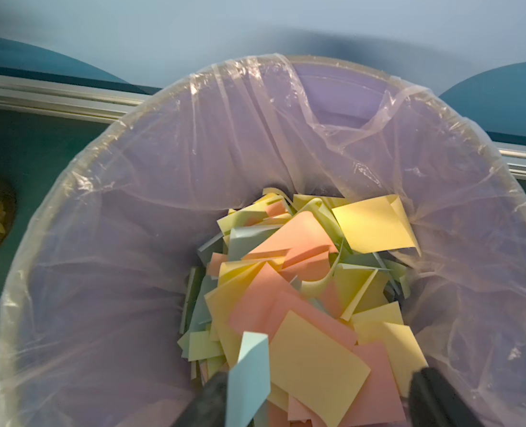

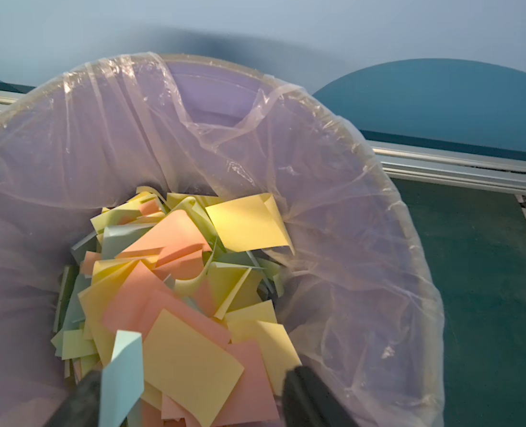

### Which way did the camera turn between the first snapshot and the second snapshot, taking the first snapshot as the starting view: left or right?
Right.

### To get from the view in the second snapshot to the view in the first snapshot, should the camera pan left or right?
Left.

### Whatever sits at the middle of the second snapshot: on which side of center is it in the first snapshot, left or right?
Right.

